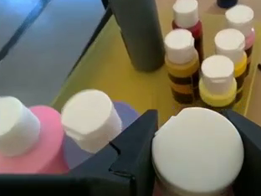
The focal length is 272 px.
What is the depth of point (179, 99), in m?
0.308
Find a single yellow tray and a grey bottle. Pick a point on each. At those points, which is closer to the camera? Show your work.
Single yellow tray: at (88, 64), depth ≈ 33.0 cm
Grey bottle: at (132, 5), depth ≈ 27.8 cm
Comparison: 27.8 < 33.0
Closer to the camera: grey bottle
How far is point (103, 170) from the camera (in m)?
0.061
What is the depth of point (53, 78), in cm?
152.7
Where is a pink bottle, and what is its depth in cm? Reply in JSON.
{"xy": [11, 134], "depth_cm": 14.3}
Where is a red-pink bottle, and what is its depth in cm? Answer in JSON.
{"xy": [197, 152], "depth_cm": 7.9}
